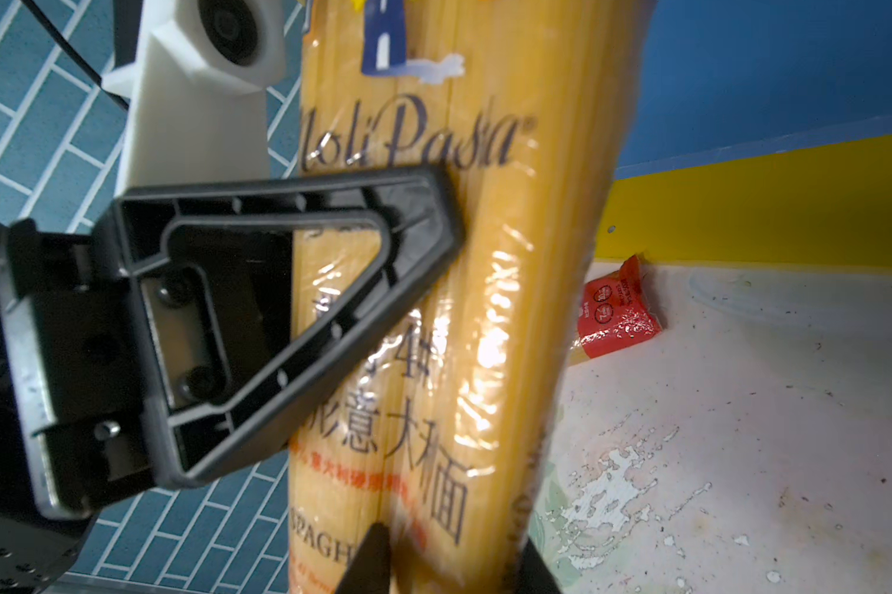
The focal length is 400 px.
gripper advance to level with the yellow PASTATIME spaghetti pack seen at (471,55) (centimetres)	1.2
